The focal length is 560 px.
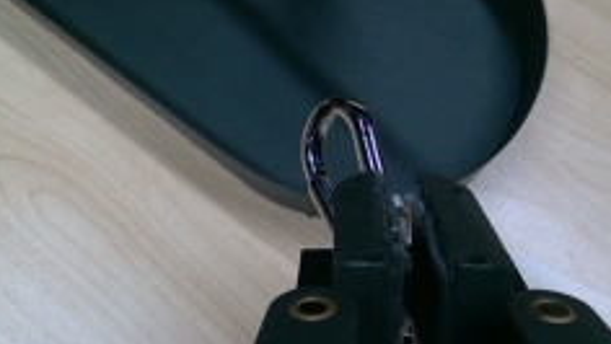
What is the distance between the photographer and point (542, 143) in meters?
0.24

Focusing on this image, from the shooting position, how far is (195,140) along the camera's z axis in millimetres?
229

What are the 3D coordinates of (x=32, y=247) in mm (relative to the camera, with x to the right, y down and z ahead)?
(-107, 30, 228)

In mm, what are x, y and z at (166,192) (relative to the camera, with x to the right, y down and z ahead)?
(-56, 9, 235)

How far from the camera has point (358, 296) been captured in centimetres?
7.8

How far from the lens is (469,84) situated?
24.7 centimetres

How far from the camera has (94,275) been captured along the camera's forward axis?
0.737 ft

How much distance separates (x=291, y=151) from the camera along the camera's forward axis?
0.783 ft

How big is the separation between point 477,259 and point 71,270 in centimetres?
18.9

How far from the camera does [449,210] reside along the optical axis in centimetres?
9.1

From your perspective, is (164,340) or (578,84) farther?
(578,84)

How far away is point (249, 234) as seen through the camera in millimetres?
229

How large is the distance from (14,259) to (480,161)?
0.19 metres

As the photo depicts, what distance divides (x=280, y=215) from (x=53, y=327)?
96mm

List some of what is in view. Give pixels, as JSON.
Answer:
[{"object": "keyring", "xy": [345, 151]}]

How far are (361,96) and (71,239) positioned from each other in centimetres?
13.2

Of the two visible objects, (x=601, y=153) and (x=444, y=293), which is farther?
(x=601, y=153)
